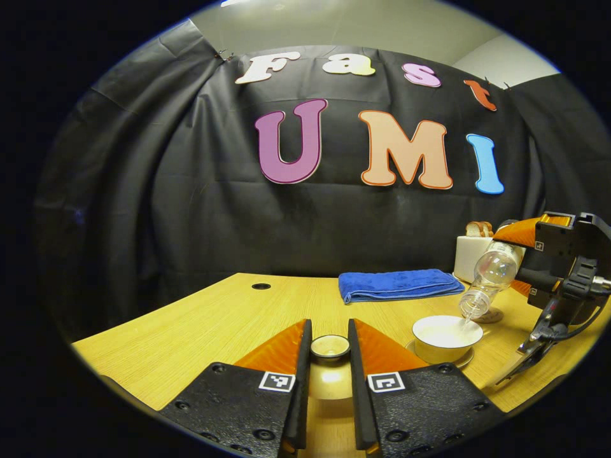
the depth at the spot at pixel column 363, row 191, in inches? Roughly is fine. Return JSON.
=> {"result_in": 24}
the depth at the spot at pixel column 212, row 116, in inches? Roughly is fine. Return JSON.
=> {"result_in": 23}
the depth at the spot at pixel column 252, row 221, in inches? Roughly is fine. Return JSON.
=> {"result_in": 26}
the depth at the spot at pixel column 373, row 138, in inches? Roughly is fine. Return JSON.
=> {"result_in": 23}
the depth at the spot at pixel column 359, row 295, in inches? Roughly is fine. Return JSON.
=> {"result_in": 17}
the depth at the spot at pixel column 233, row 175, in inches? Roughly is fine. Return JSON.
=> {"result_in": 25}
